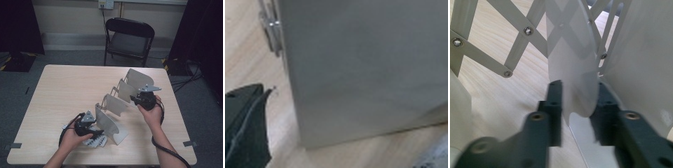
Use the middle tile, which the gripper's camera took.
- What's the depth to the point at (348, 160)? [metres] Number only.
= 0.120
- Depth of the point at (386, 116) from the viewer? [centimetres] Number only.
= 10.1
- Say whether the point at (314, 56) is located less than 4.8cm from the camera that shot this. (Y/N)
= N
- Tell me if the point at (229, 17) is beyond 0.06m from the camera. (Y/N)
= Y
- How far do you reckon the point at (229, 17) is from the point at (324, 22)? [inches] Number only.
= 3.4
